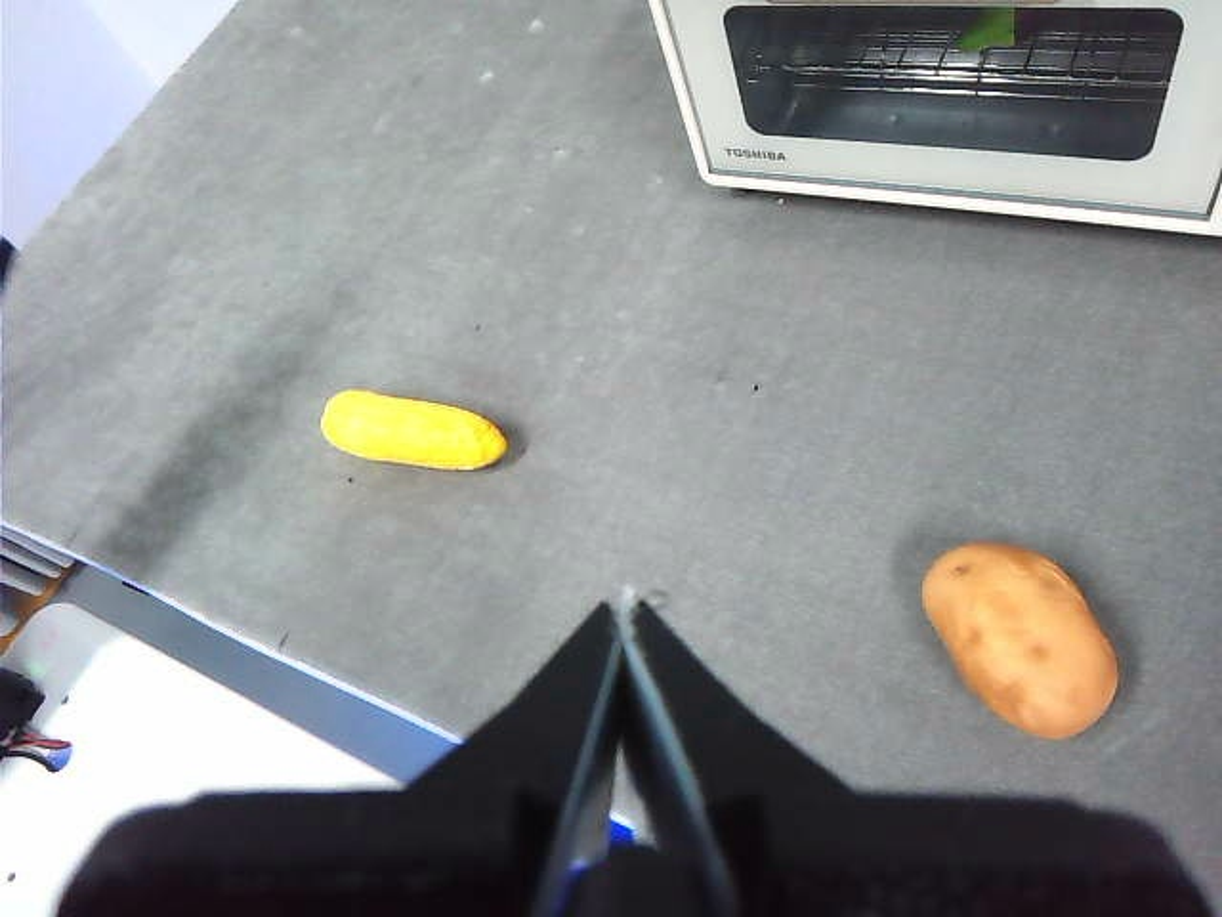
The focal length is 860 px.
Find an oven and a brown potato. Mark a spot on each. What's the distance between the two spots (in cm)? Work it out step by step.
Oven: pixel (936, 94), depth: about 51.9 cm
Brown potato: pixel (1022, 635), depth: about 36.0 cm
Difference in the image plane: about 29.2 cm
Depth difference = 51.9 - 36.0 = 15.9 cm
Total distance = sqrt(difference in the image plane^2 + depth difference^2) = sqrt(29.2^2 + 15.9^2) = 33.2 cm
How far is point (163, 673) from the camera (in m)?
0.55
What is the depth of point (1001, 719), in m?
0.40
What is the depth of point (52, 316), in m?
0.78
